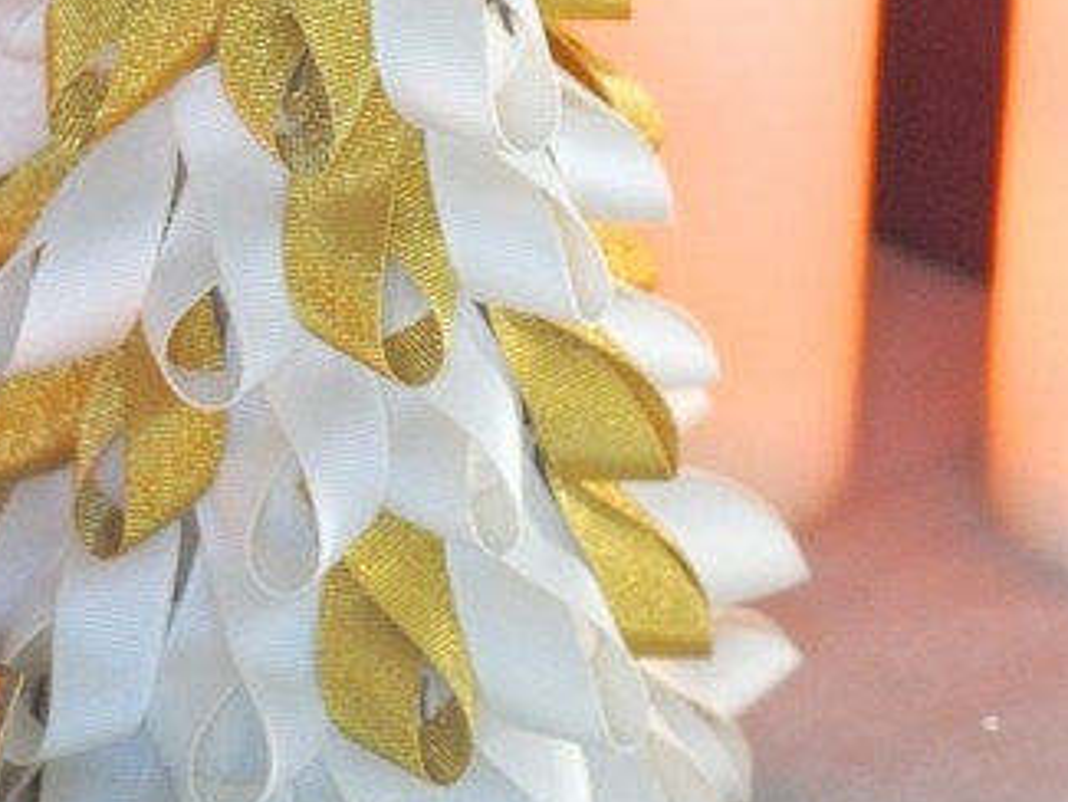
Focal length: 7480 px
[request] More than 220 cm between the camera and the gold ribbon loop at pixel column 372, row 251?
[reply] no
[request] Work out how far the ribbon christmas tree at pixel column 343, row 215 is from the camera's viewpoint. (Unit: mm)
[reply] 1090
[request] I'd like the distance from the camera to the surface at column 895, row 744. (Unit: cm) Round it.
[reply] 118
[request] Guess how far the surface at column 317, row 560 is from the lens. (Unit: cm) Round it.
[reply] 109
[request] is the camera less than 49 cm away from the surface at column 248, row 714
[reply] no
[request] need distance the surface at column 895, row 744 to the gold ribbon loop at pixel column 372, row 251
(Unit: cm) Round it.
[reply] 15
